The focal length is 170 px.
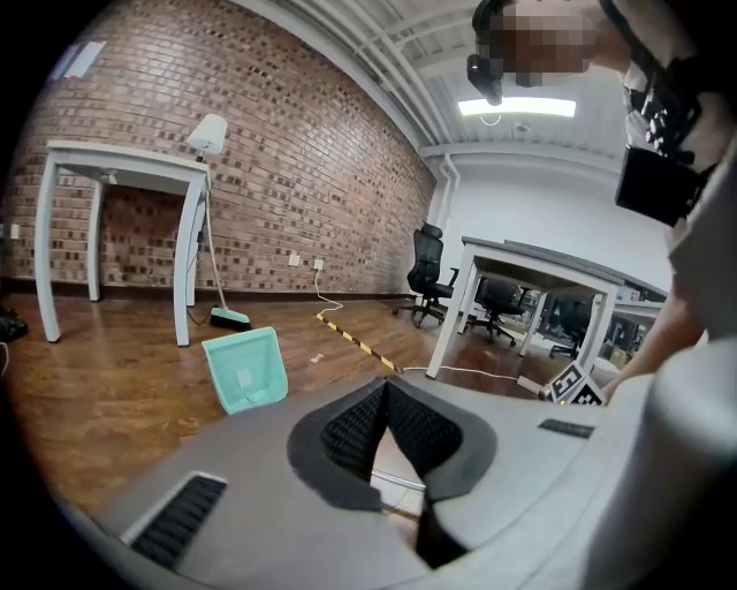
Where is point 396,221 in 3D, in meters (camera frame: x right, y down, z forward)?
(0.270, -0.968, 2.281)

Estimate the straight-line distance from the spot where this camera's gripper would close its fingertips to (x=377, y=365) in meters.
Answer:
0.81

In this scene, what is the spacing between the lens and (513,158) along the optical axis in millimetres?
1555

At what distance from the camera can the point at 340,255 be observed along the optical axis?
5.714 feet

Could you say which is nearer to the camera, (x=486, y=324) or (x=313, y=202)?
(x=313, y=202)

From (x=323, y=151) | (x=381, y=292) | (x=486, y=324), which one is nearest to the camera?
(x=323, y=151)

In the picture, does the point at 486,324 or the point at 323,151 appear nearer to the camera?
the point at 323,151

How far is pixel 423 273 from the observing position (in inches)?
68.50

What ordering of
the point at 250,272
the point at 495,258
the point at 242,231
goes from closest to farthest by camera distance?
the point at 495,258
the point at 242,231
the point at 250,272

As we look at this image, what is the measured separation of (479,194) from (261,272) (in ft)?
10.13

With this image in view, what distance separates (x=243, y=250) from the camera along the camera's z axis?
1046 millimetres

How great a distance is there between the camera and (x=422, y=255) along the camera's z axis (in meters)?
1.88

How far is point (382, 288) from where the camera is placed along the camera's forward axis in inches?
97.89

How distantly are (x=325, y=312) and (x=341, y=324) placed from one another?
226 millimetres

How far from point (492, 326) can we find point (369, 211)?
1944mm

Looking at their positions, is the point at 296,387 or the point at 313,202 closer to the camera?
the point at 296,387

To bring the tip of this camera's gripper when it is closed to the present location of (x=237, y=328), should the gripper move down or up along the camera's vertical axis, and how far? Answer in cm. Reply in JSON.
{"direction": "down", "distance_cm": 14.7}

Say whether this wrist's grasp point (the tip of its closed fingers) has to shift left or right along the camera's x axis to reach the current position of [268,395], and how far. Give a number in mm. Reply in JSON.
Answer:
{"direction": "left", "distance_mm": 360}

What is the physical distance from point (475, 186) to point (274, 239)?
9.628ft

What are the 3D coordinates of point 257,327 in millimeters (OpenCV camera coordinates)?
(-690, 207, 874)

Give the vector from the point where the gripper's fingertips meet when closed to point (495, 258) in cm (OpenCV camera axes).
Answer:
(51.4, -20.0, 56.1)

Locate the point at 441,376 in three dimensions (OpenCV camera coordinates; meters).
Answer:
(0.358, 0.468, 0.875)

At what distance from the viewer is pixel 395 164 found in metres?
1.91

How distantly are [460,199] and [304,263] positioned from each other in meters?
2.56

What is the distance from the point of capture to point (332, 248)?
1.65 metres

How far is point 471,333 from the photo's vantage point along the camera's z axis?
180.4cm

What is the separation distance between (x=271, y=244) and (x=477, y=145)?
106.06 inches
